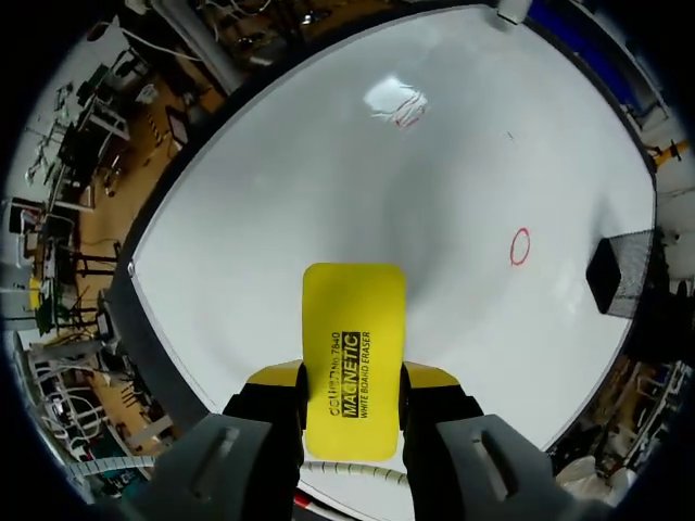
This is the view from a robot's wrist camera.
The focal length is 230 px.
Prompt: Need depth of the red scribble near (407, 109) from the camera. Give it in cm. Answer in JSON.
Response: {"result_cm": 18.0}

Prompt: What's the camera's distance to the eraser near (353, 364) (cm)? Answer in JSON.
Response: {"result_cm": 9.0}

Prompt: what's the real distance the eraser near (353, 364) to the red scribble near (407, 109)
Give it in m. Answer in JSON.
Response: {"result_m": 0.219}

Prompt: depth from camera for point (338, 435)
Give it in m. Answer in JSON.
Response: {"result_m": 0.084}

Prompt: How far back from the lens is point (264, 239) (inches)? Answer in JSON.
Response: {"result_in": 7.4}

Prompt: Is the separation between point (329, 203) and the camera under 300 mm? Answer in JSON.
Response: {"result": true}

